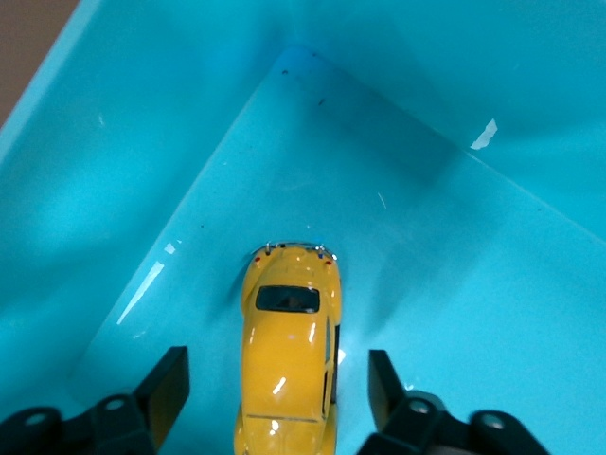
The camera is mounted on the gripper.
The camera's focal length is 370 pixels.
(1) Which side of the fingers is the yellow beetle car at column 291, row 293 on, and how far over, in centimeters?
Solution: 0.5 to the right
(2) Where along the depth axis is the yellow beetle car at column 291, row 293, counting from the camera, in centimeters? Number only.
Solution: 15.6
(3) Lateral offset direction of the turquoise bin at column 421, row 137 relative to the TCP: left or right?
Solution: right
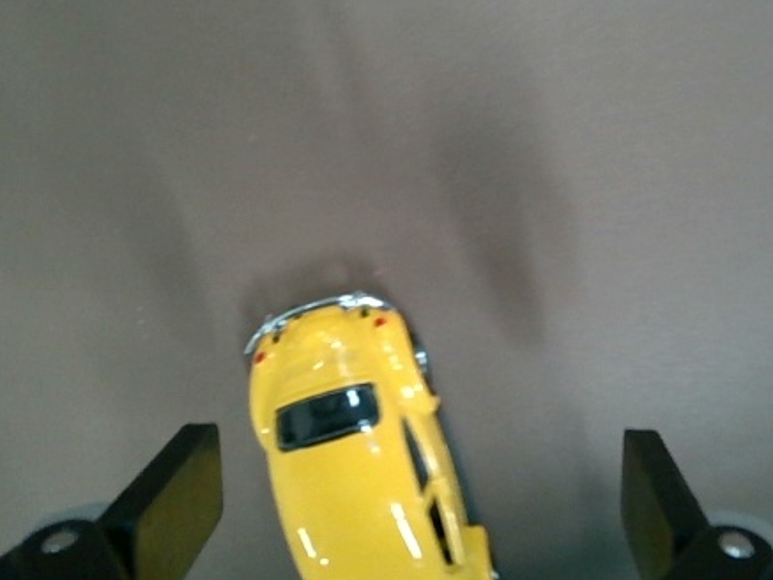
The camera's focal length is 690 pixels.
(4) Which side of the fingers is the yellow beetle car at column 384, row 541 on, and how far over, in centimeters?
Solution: 1.0 to the left
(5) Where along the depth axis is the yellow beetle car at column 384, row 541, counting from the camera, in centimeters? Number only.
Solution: 16.2
